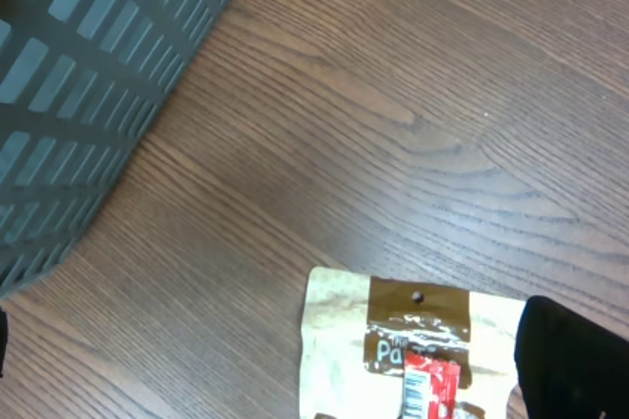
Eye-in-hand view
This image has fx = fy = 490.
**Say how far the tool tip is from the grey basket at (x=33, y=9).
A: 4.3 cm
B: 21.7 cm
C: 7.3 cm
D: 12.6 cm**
D

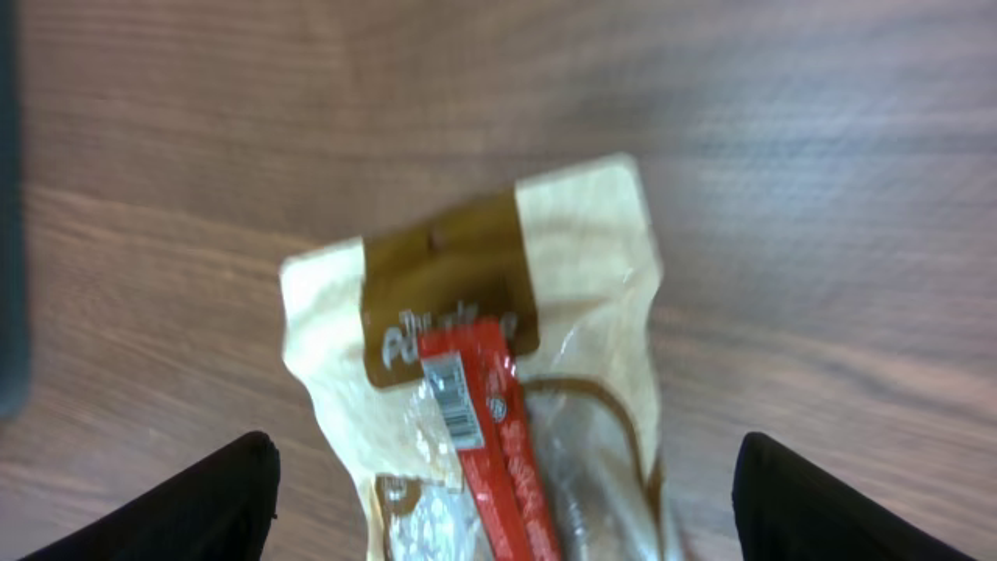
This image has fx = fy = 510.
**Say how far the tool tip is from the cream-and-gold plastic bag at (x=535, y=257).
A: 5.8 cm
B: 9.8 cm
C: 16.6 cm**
B

